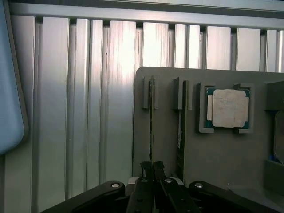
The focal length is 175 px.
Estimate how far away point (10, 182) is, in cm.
20.4
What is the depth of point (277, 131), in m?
0.204
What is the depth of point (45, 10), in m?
0.206
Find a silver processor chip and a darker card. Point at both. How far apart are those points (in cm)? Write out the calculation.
Silver processor chip: at (228, 107), depth ~ 19.9 cm
Darker card: at (179, 133), depth ~ 20.1 cm
Offset in the image plane ~ 6.3 cm
Depth offset = 20.1 - 19.9 = 0.2 cm
Straight-line distance = sqrt(offset in the image plane**2 + depth offset**2) = sqrt(6.3**2 + 0.2**2) = 6.3 cm
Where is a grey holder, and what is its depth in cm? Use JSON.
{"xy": [212, 155], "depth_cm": 21.1}
